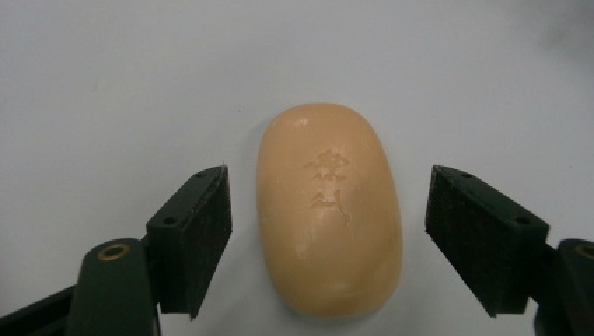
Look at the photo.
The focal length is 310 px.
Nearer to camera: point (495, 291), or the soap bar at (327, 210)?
Point (495, 291).
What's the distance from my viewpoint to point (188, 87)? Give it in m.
About 0.167m.
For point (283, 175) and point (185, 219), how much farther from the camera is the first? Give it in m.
About 0.057m.
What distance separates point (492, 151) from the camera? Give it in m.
About 0.157m.
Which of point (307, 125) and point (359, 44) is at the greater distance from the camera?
Point (359, 44).
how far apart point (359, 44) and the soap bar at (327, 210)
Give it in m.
About 0.116m.
